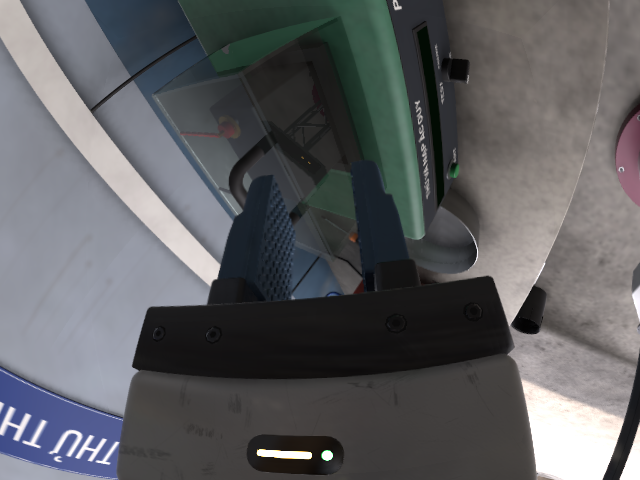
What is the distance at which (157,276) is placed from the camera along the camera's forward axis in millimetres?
639

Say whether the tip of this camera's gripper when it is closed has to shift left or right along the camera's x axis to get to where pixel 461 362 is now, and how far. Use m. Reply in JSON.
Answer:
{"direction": "right", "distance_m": 0.029}

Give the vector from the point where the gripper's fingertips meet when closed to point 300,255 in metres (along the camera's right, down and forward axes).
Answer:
(-0.069, 0.071, 0.914)

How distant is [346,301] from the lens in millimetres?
67

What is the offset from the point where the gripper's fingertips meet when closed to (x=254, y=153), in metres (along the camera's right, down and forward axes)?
(-0.045, -0.042, 0.064)

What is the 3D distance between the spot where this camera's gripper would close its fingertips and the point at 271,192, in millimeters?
26

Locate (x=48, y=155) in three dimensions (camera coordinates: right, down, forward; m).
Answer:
(-0.498, -0.155, 0.370)

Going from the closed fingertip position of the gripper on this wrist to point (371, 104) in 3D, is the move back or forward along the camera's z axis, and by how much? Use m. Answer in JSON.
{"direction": "forward", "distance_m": 0.118}

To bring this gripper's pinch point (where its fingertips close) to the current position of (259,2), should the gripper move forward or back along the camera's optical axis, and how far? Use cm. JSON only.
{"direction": "forward", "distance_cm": 8.1}

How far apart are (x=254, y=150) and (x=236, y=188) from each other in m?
0.029

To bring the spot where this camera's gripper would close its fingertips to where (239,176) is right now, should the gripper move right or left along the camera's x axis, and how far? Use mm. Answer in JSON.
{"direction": "left", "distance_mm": 53}

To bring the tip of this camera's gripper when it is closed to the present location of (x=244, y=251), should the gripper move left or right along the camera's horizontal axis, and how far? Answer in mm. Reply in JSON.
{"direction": "left", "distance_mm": 24}

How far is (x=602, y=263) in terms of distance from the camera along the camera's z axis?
1.141 m

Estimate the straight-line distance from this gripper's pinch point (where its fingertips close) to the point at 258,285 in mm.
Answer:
56

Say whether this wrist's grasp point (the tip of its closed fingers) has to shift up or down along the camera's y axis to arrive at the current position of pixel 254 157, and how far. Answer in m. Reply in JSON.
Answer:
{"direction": "up", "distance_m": 0.039}

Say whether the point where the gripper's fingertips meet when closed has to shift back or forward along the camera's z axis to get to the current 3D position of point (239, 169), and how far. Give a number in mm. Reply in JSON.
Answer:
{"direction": "forward", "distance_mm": 59}

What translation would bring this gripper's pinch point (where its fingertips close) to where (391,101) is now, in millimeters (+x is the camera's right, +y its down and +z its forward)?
(61, -102, 102)

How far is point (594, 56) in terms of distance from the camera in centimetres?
17.7
